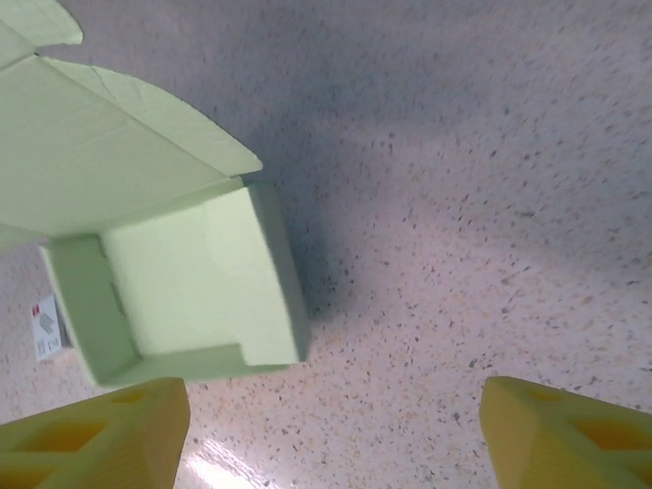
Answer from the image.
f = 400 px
How far does the TCP still need to travel forward to reach the level of the small white staple box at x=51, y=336?
It's 202 millimeters.
lateral offset of the small white staple box from the gripper fingers?
For the small white staple box: 240 millimeters to the left.
